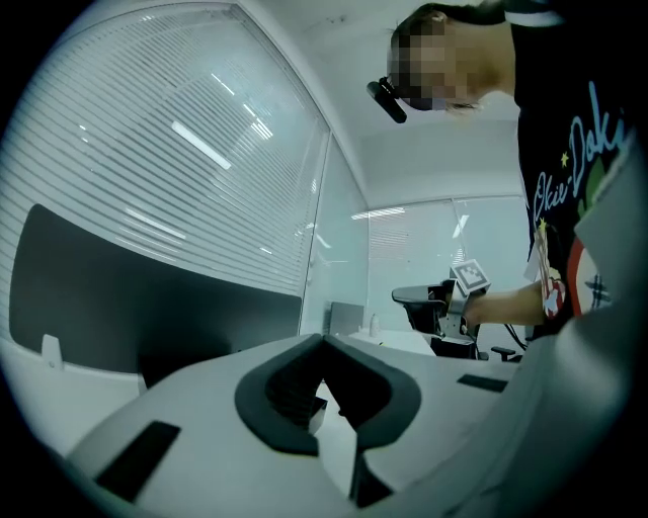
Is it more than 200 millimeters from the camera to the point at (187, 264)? yes
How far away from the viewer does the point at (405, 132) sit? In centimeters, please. 204.5 centimeters or so.
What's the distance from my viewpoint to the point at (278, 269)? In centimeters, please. Around 58.0 centimeters.
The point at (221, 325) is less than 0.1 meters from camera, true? no
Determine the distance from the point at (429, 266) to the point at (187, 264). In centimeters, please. The distance is about 196.3 centimeters.
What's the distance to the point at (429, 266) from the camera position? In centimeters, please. I'd say 151.9 centimeters.
